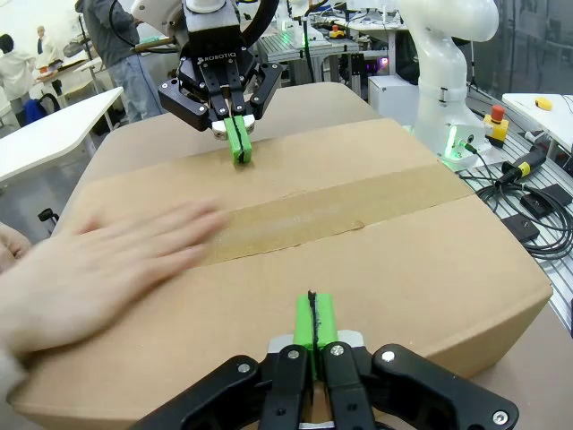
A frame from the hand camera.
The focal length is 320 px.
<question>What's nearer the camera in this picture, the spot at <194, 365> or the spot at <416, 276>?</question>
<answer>spot at <194, 365></answer>
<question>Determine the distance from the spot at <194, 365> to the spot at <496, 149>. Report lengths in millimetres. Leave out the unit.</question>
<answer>835</answer>
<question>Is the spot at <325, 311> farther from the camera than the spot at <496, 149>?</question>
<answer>no</answer>
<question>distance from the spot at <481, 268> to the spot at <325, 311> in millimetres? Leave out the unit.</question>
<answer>109</answer>
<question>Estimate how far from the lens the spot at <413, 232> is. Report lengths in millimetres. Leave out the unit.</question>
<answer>199</answer>
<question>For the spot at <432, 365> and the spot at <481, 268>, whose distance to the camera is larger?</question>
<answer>spot at <481, 268></answer>
